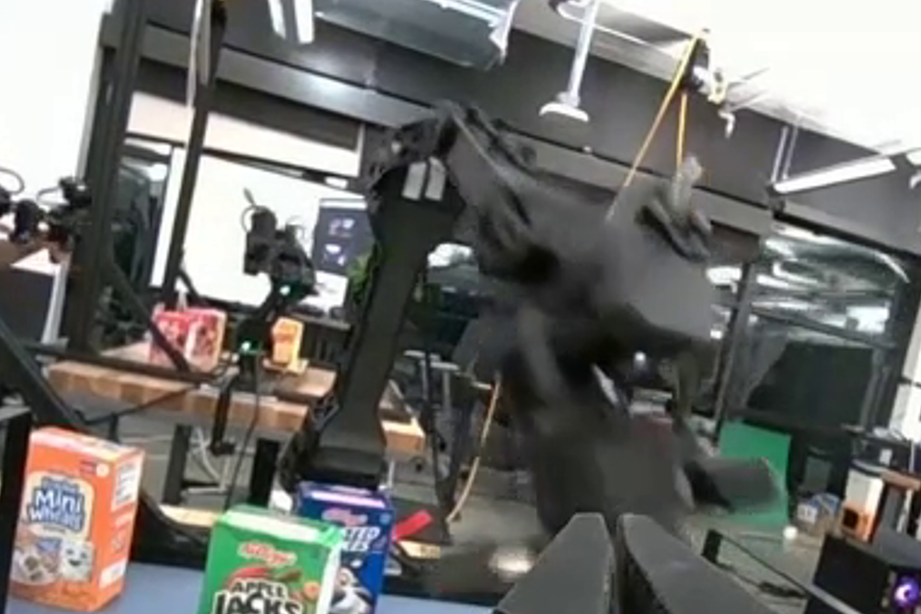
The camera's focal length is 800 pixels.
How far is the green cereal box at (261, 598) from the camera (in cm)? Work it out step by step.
Actual span ≈ 7.7 cm
Edges: (204, 587), (327, 611)
Apparent span = √((327 − 204)² + (611 − 587)²) = 125 px
Distance = focal length × actual span ÷ apparent span = 800 × 7.7 ÷ 125 = 49.3 cm
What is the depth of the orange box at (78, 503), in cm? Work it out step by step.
Actual span ≈ 12.8 cm
Edges: (63, 608), (89, 435)
Apparent span = √((89 − 63)² + (608 − 435)²) = 175 px
Distance = focal length × actual span ÷ apparent span = 800 × 12.8 ÷ 175 = 58.5 cm
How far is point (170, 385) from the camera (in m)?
1.710
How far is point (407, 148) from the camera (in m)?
0.606
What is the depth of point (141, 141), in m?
4.255
